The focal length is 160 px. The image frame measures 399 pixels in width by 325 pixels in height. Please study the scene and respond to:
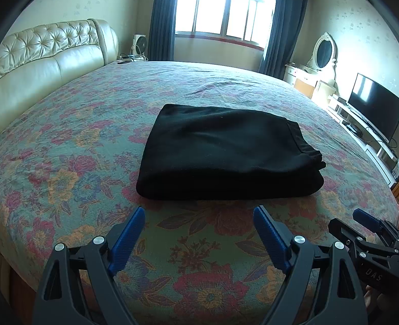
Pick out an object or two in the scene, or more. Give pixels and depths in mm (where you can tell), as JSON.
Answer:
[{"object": "bed", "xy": [70, 148], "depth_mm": 259}, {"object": "black pants", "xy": [223, 148], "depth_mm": 226}, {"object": "window", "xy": [223, 17]}]

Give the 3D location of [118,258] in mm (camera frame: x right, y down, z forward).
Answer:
(-42, 50, 62)

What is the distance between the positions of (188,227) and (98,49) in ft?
5.435

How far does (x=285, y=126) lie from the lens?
0.992ft

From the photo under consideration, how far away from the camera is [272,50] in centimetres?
221.2

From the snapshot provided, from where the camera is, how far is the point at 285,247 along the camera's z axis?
0.064 m

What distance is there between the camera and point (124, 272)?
12.5cm

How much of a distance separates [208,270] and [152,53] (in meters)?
3.231

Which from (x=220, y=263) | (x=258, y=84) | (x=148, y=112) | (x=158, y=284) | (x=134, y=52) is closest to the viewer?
(x=158, y=284)

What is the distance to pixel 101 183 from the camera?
208mm

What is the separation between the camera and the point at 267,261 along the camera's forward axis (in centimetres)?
15.1

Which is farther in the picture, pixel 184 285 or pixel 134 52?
pixel 134 52

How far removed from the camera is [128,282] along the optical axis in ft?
0.386

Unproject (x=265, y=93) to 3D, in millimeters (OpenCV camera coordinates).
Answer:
(353, -372, 727)

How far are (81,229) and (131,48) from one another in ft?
8.983

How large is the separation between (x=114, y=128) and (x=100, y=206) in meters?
0.213

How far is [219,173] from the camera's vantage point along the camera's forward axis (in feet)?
0.602

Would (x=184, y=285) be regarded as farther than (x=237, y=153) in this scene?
No
